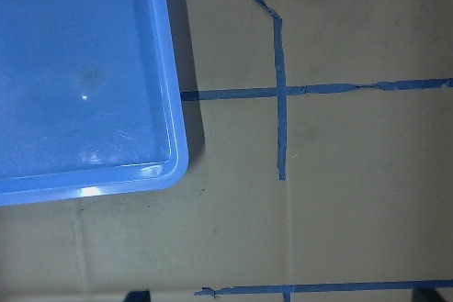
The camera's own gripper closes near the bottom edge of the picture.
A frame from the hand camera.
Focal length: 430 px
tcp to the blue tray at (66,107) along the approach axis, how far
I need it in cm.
32.9cm

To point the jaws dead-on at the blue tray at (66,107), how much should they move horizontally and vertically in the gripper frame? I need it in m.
left: 0.216m / up: 0.063m

